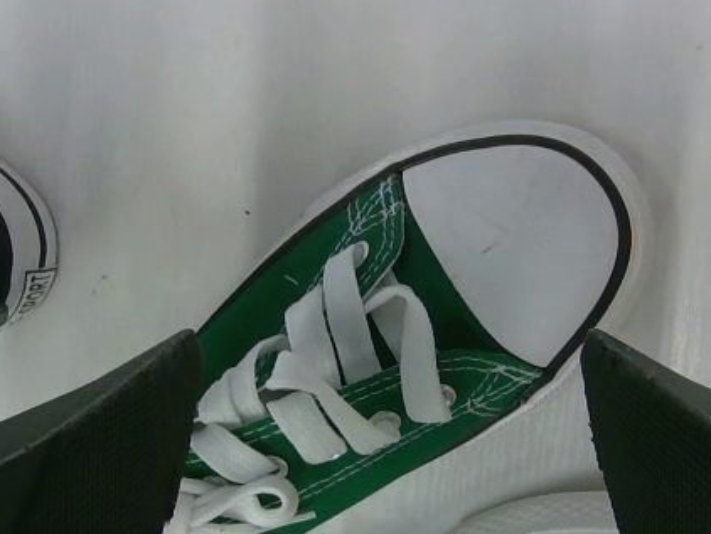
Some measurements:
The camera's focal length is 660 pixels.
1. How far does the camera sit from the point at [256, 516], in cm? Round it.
18
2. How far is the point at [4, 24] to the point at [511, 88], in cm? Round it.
21
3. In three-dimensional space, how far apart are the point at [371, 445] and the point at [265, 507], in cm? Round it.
3
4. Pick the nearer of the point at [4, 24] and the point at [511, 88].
point at [511, 88]
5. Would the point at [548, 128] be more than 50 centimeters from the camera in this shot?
nope
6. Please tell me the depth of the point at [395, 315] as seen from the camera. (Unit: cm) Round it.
18
